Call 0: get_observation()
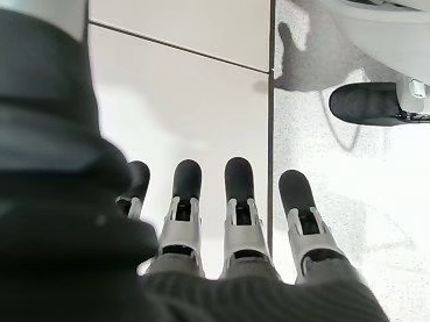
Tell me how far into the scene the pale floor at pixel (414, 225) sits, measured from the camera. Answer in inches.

22.8

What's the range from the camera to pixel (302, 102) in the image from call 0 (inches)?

24.5

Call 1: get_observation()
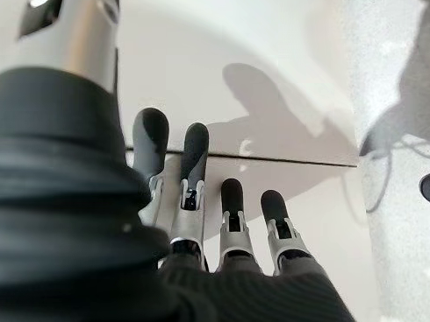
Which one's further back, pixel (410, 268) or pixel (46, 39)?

pixel (410, 268)

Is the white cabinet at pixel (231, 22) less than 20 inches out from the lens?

Yes

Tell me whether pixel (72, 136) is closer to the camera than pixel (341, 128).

Yes

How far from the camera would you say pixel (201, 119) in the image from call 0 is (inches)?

16.1

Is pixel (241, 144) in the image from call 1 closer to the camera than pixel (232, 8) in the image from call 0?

Yes

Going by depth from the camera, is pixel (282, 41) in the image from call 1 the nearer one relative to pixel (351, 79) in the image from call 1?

Yes

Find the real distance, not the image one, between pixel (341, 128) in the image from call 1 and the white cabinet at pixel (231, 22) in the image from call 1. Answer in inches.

12.1

